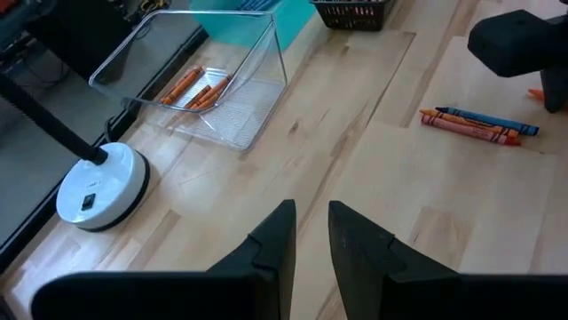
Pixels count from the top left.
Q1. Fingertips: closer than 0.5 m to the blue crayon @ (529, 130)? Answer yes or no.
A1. yes

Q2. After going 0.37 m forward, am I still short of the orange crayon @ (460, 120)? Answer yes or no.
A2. no

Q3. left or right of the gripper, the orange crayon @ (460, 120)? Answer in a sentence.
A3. It's right for the orange crayon @ (460, 120).

